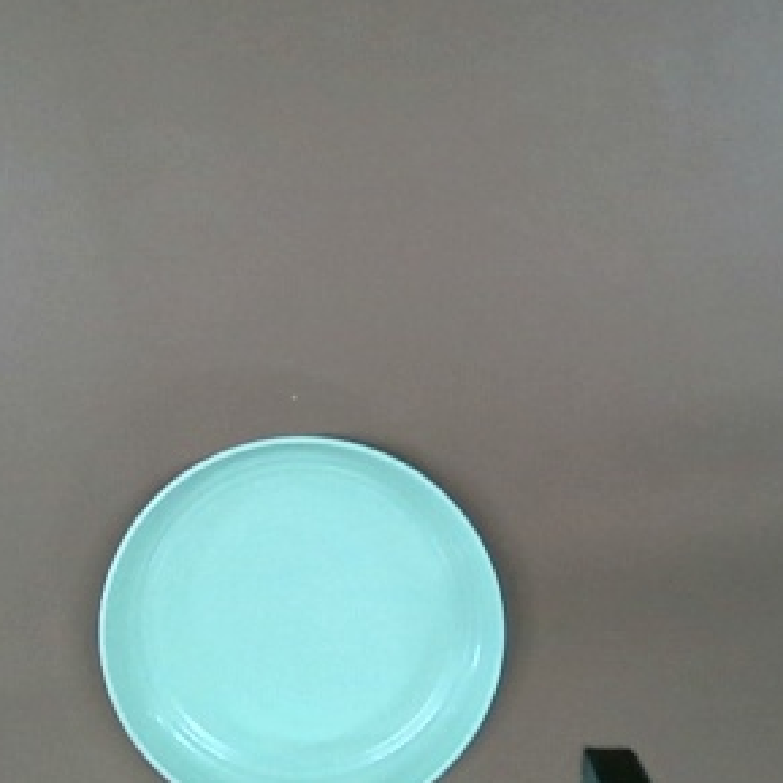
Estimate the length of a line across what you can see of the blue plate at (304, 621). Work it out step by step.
Real span ~ 19.7 cm
Edges: (101, 632), (502, 632)
Apparent span = 502 - 101 = 401 px
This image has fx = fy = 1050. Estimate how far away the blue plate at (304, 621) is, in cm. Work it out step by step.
Depth = focal length * real span / apparent span = 1050 * 19.7 / 401 = 51.6 cm
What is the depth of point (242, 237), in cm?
51.7
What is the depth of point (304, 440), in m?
0.505
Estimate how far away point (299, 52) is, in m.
0.509
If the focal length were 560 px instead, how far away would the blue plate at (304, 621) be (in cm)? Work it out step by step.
Depth = focal length * real span / apparent span = 560 * 19.7 / 401 = 27.5 cm
